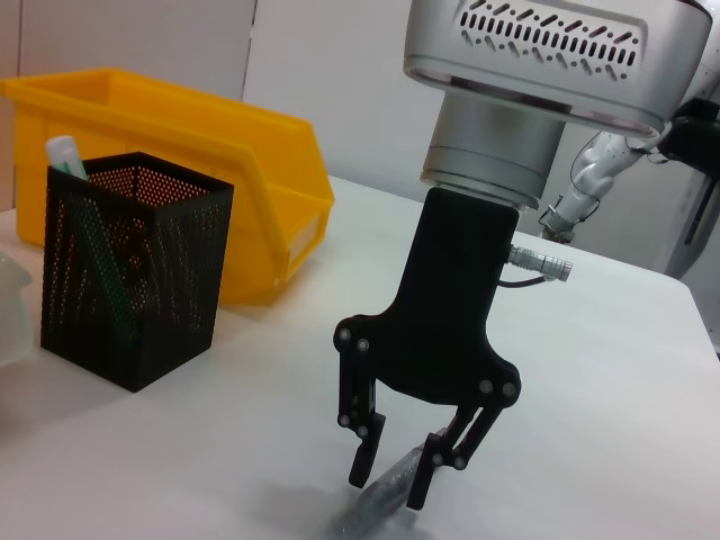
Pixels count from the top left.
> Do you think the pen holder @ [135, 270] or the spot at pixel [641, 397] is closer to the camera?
the pen holder @ [135, 270]
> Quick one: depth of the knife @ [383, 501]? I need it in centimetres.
33.4 cm
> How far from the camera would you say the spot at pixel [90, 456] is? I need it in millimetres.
334 mm
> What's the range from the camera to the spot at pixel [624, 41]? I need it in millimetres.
231 mm
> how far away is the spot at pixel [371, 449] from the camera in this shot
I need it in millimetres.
326 mm
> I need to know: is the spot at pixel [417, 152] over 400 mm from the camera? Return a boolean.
true
